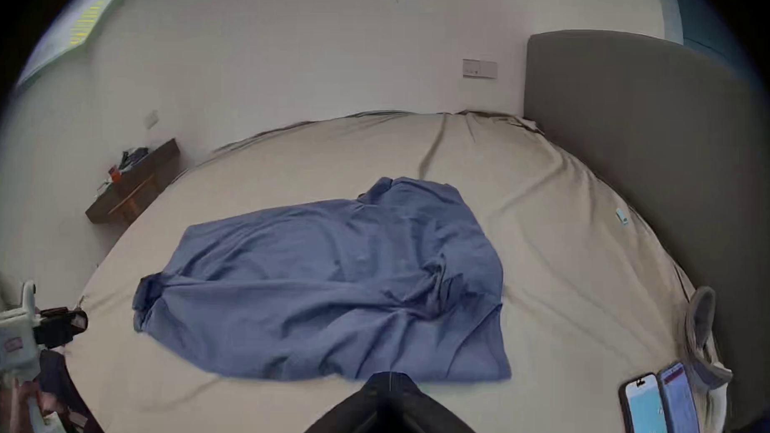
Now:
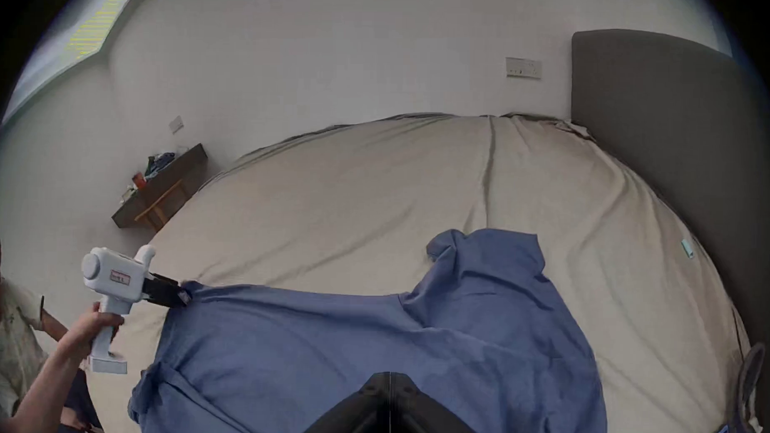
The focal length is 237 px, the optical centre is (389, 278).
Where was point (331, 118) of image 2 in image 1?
[298, 115]
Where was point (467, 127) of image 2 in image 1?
[420, 123]
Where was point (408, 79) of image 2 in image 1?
[370, 79]
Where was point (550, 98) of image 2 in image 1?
[504, 97]
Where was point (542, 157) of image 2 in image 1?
[484, 146]
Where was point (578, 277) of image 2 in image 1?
[497, 230]
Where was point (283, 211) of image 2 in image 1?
[251, 194]
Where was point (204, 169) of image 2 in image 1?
[177, 164]
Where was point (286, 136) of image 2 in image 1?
[255, 132]
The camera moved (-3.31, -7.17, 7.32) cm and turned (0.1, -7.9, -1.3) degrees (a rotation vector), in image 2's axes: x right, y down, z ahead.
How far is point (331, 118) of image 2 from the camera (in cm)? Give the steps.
In image 1: (298, 115)
Lens distortion: too large to triangulate
Estimated depth ≈ 104.2 cm
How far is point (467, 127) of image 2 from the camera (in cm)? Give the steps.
In image 1: (420, 123)
Lens distortion: too large to triangulate
Estimated depth ≈ 76.4 cm
